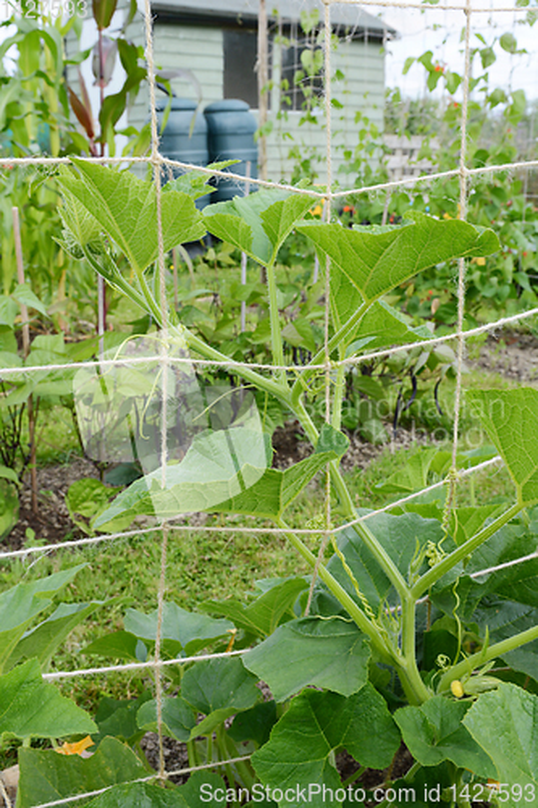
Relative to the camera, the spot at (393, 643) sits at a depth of 1.98 m.
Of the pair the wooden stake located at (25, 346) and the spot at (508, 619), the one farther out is the wooden stake located at (25, 346).
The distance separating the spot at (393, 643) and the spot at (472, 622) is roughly 0.19 m.
